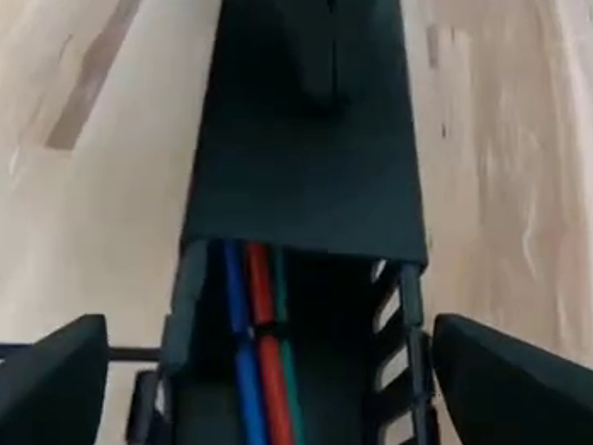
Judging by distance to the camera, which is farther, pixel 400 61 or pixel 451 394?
pixel 400 61

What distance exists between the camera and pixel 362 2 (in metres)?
0.140

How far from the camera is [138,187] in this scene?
0.175 m

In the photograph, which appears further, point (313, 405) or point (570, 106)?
point (570, 106)

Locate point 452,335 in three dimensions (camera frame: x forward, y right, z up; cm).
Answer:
(10.1, 2.7, -2.0)

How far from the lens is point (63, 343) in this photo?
3.22 inches

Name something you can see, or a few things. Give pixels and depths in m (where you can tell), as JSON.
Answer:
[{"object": "black slotted bar", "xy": [306, 153], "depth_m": 0.133}, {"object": "cables", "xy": [252, 391]}]

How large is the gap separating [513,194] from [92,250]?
137 millimetres

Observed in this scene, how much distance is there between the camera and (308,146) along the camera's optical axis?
134mm

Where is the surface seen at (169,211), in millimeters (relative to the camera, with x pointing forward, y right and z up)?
(170, -40, 3)

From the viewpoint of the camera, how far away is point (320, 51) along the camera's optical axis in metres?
0.139

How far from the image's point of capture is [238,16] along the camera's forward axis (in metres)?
0.154

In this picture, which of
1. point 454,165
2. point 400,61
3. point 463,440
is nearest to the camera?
point 463,440

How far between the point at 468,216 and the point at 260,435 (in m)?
0.098

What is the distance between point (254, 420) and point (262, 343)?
18mm

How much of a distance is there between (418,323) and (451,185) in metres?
0.085

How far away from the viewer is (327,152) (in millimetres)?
134

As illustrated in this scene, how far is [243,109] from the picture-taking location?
0.449 ft
